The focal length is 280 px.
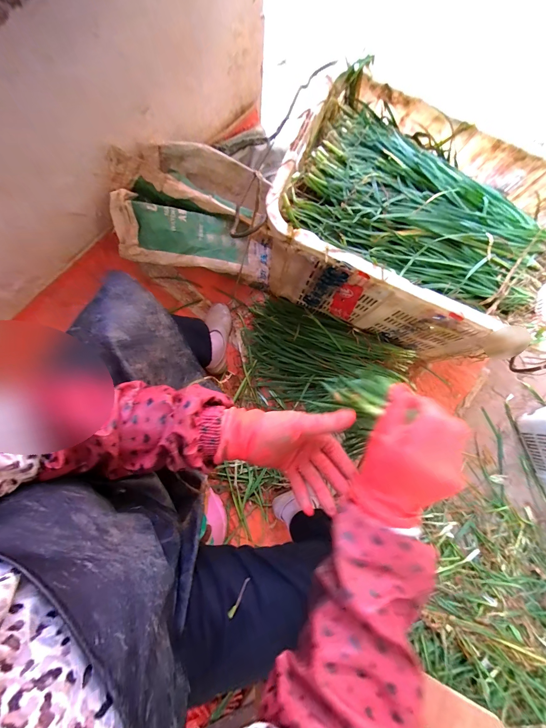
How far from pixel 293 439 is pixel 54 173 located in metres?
0.714

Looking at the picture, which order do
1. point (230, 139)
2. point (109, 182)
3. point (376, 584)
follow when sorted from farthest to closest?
1. point (230, 139)
2. point (109, 182)
3. point (376, 584)

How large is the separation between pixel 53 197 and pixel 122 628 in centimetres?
77.1

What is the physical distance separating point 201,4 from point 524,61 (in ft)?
5.460

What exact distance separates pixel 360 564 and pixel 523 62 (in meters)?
2.198

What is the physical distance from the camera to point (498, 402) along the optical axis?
0.876 meters

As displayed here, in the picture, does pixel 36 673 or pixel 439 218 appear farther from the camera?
pixel 439 218

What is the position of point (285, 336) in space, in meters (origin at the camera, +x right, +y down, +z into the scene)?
(0.036, -0.076, 0.821)

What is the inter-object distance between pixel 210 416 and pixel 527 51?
2.175 metres

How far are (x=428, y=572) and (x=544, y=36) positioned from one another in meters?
2.205

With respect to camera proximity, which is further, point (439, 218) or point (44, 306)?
point (44, 306)

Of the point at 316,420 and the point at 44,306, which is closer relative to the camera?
the point at 316,420

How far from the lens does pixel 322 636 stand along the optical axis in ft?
0.773

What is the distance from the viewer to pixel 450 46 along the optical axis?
1.314 m

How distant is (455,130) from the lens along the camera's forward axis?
650 mm

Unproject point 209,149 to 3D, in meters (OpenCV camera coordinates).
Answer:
(-0.156, -0.518, 0.694)

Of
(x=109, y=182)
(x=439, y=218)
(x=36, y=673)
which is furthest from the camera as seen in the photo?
(x=109, y=182)

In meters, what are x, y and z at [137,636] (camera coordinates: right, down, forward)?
(-0.104, 0.209, 0.202)

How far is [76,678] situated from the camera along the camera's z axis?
16.7cm

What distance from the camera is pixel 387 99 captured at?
2.125ft

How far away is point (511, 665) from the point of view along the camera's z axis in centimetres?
65.2

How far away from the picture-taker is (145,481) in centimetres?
39.7

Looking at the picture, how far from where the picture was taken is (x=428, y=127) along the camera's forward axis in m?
0.669
